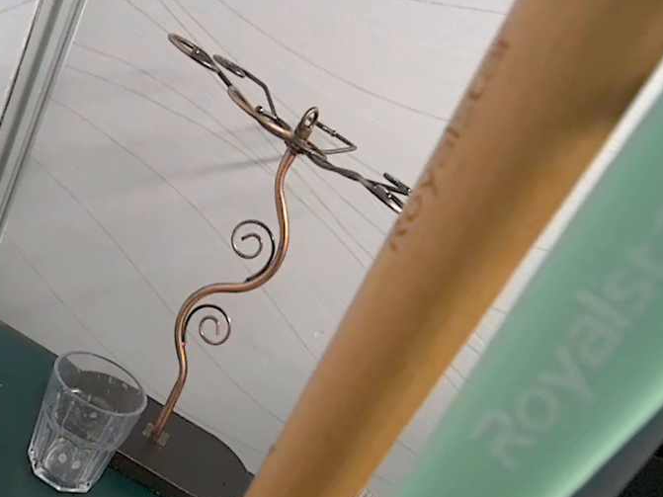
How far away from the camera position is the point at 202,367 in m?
0.73

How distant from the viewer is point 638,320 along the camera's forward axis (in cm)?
7.2

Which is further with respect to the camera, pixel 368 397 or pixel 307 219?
pixel 307 219

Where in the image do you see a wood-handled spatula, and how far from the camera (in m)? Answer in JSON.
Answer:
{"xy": [423, 284], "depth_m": 0.082}

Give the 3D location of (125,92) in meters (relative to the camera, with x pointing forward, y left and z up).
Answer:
(0.679, 0.212, 0.146)

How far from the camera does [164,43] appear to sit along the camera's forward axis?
2.209 ft

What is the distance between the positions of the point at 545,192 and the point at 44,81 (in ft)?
2.21

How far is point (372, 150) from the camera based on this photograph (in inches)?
27.41

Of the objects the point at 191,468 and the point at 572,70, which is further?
the point at 191,468

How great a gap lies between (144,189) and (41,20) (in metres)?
0.18

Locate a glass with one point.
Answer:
[87,432]

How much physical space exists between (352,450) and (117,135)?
2.143 ft

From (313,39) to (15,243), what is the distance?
37.3 cm

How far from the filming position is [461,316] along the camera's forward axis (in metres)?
0.08

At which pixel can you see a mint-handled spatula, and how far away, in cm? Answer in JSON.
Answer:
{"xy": [601, 328], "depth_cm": 7.3}

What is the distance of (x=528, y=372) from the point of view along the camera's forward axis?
0.07 m

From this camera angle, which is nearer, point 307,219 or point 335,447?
point 335,447

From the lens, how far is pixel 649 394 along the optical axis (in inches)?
2.88

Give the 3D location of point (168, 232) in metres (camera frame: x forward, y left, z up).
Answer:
(0.705, 0.178, 0.015)

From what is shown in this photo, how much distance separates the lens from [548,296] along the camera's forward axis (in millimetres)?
75
